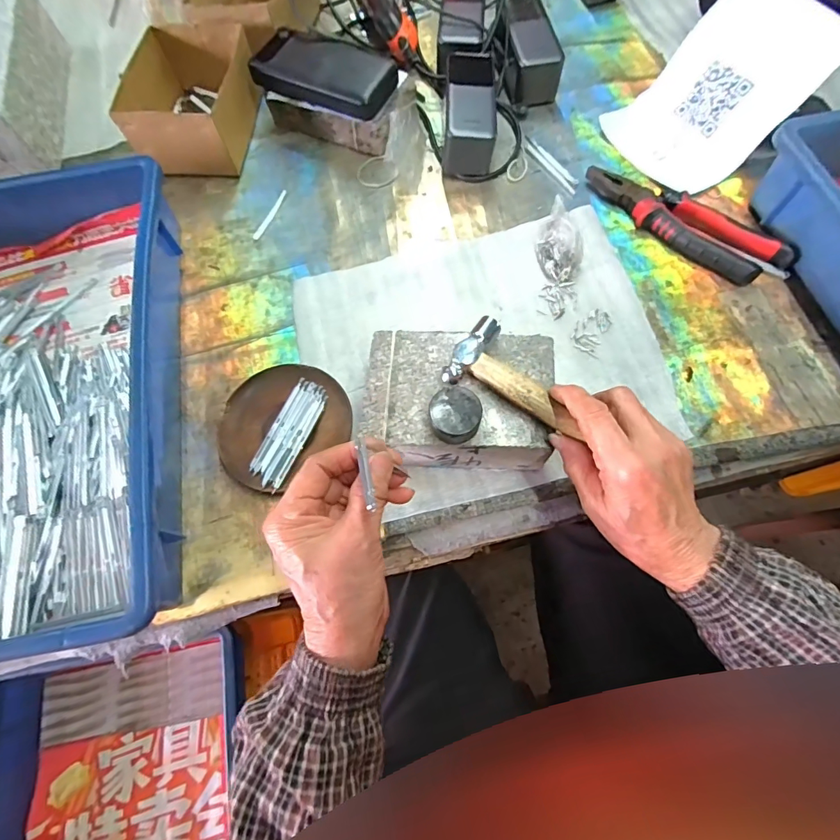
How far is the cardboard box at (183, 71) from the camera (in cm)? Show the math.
Opposite edges: (182, 24), (182, 176)
True size across the view: about 17.4 cm
Size in the image = 176 - 24 = 152 px
Focal length: about 450 px
Depth = focal length * true size / size in the image = 450 * 17.4 / 152 = 51.5 cm
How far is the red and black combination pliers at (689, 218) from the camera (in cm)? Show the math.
Opposite edges: (585, 179), (788, 276)
True size across the view: about 23.4 cm
Size in the image = sqrt((788 - 585)^2 + (276 - 179)^2) = 225 px
Depth = focal length * true size / size in the image = 450 * 23.4 / 225 = 46.8 cm
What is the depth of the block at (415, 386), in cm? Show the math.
Opposite edges: (365, 380), (554, 378)
True size across the view: about 15.8 cm
Size in the image = sqrt((554 - 365)^2 + (380 - 378)^2) = 189 px
Depth = focal length * true size / size in the image = 450 * 15.8 / 189 = 37.6 cm
